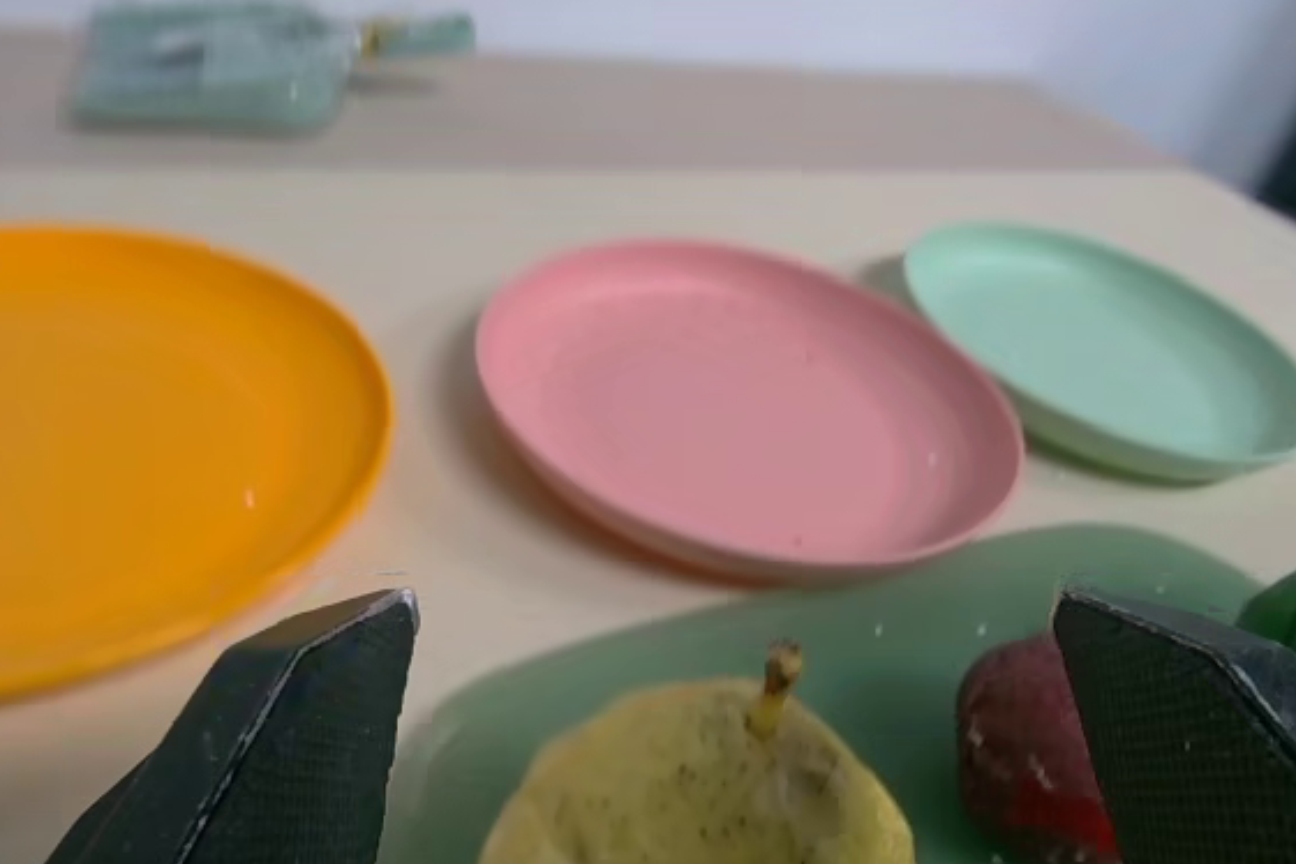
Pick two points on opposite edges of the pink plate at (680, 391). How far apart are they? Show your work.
True size: about 18.7 cm
Endpoints: (479, 324), (1005, 500)
Size in pixels = sqrt((1005 - 479)^2 + (500 - 324)^2) = 555 px
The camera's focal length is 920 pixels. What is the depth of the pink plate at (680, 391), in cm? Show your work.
Distance from the camera = focal length * true size / size in pixels = 920 * 18.7 / 555 = 31.0 cm
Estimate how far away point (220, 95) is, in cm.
43.5
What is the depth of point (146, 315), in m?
0.31
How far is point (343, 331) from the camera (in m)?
0.30
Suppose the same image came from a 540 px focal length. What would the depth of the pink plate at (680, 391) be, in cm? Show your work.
Distance from the camera = focal length * true size / size in pixels = 540 * 18.7 / 555 = 18.2 cm
